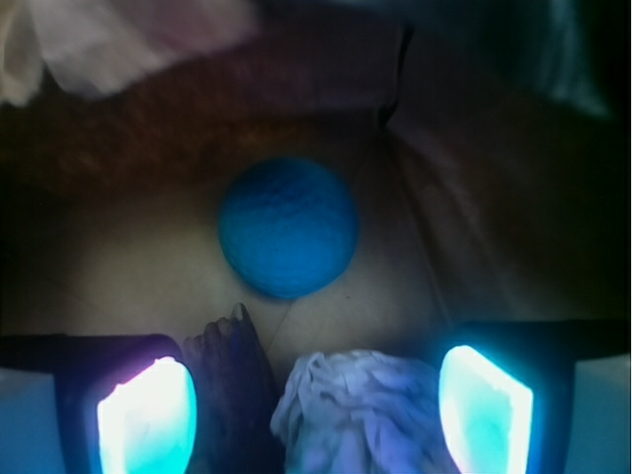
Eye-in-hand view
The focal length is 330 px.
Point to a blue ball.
x=288, y=227

